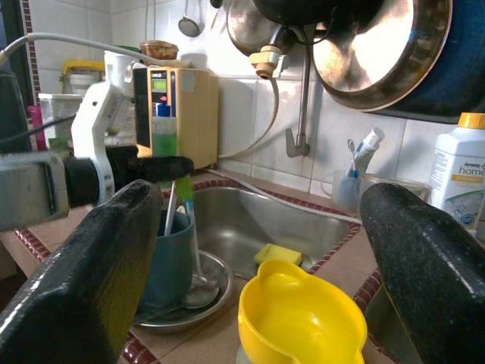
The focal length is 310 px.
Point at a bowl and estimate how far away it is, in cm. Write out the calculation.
Location: (297, 318)
Edge pixels: (239, 312), (361, 312)
Size in the image = 361 - 239 = 122 px
Real size ≈ 11.0 cm
Depth = focal length * real size / size in the image = 310 * 11.0 / 122 = 28.0 cm
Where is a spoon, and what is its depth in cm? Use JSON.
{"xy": [189, 28], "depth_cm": 93.3}
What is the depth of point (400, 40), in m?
0.51
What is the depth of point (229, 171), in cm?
93.8
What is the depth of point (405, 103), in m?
0.57
